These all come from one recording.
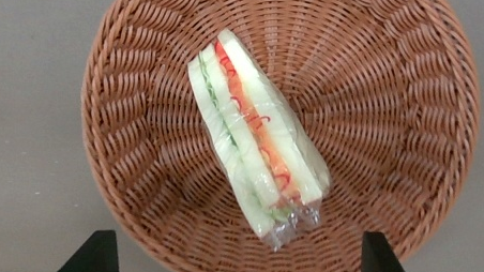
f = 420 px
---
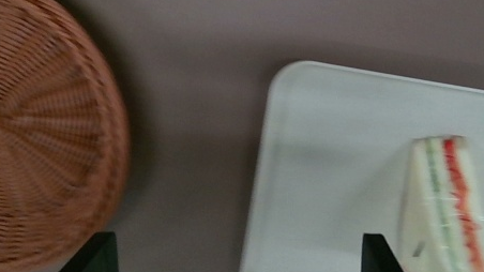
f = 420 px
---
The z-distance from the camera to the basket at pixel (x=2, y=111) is 15.2 in.
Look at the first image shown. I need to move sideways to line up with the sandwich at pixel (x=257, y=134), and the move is 0.1 in to the right.
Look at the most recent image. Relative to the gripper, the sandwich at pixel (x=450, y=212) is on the right.
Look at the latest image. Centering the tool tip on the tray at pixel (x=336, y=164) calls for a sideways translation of 3.0 in to the right.
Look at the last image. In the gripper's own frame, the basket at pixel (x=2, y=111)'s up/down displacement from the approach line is 0.4 in up.
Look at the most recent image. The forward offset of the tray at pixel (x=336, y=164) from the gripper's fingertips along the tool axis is 9.4 in.
